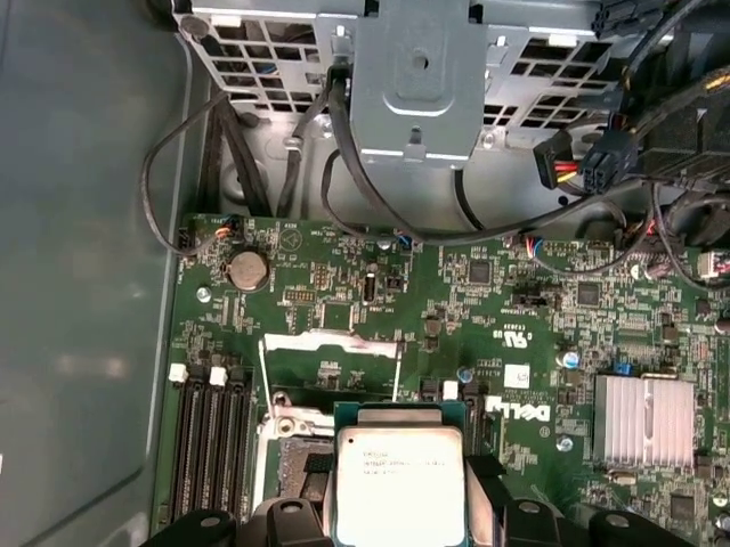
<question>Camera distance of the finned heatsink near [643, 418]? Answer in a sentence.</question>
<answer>The camera sees the finned heatsink near [643, 418] at a depth of 22.0 centimeters.</answer>
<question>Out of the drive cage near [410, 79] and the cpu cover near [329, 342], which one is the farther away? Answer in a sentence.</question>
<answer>Of the drive cage near [410, 79] and the cpu cover near [329, 342], the camera is farther from the cpu cover.</answer>
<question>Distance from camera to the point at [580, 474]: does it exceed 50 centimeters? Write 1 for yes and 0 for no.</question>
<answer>0</answer>
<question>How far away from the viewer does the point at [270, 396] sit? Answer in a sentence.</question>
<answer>The point at [270, 396] lies at roughly 23.6 centimeters from the camera.</answer>
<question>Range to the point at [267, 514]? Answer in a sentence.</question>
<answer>In this image, the depth of the point at [267, 514] is roughly 10.2 centimeters.</answer>
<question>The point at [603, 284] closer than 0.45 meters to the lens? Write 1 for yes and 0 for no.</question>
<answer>1</answer>
